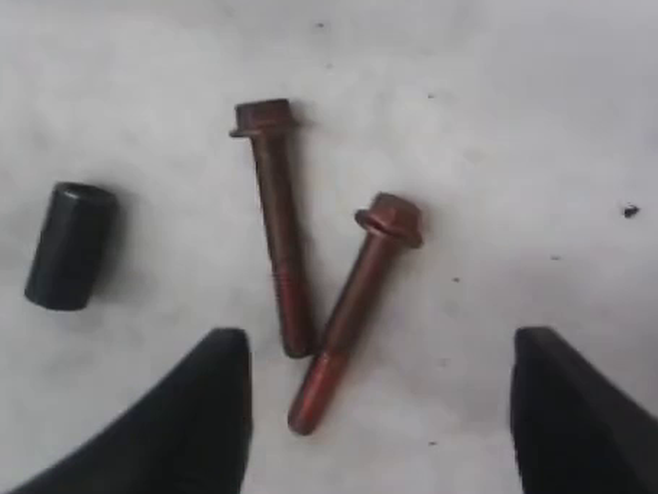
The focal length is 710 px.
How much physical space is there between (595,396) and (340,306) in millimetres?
117

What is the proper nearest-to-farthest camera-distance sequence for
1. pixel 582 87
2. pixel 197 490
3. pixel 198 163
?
pixel 197 490 → pixel 582 87 → pixel 198 163

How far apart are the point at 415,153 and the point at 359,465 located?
0.095m

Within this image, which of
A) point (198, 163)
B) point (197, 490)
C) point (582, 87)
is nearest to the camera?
point (197, 490)

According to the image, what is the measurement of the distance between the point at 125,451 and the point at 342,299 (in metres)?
0.124

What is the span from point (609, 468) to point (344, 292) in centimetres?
12.9

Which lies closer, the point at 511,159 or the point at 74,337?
the point at 511,159

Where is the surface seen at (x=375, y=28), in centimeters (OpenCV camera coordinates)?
(1.3, -6.3, 20.0)

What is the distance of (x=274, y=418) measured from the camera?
22.2 centimetres

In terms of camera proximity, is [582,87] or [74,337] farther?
[74,337]

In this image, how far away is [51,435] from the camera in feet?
0.768

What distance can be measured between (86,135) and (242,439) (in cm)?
13.5

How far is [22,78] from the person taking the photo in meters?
0.219

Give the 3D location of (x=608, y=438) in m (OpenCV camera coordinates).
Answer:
(0.032, 0.022, 0.083)

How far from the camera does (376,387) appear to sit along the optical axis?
216mm

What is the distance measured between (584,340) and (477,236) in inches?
1.69

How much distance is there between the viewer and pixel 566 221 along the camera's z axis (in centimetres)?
20.0

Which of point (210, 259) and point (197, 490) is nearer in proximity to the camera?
point (197, 490)

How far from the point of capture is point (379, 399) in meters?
0.216

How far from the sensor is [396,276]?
209mm

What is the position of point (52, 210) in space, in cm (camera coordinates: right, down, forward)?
(-7.9, -1.1, 21.0)

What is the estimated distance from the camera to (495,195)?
0.663ft

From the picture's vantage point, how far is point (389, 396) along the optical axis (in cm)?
21.5
